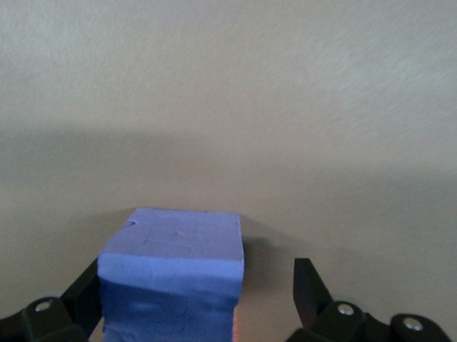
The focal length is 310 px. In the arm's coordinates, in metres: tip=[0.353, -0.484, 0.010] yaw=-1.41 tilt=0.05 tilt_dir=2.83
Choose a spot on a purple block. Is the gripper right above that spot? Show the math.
Purple block: at (173, 275)
Spot straight below the gripper: (205, 273)
Offset right in the picture ≈ -0.009 m
Offset up in the picture ≈ 0.021 m
Picture right, in the arm's axes = (cos(yaw), sin(yaw)) = (cos(-1.41), sin(-1.41)) = (0.160, -0.987)
Picture up, in the arm's axes = (-sin(yaw), cos(yaw)) = (0.987, 0.160)
Move = offset right · picture right + offset up · picture up = -0.009 · (0.160, -0.987) + 0.021 · (0.987, 0.160) = (0.019, 0.012) m
Target = tip + move = (0.353, -0.484) + (0.019, 0.012) = (0.372, -0.472) m
Distance to move = √(0.019² + 0.012²) = 0.022 m
Lined up (within 0.02 m)? 0.022 ≥ 0.02, so no
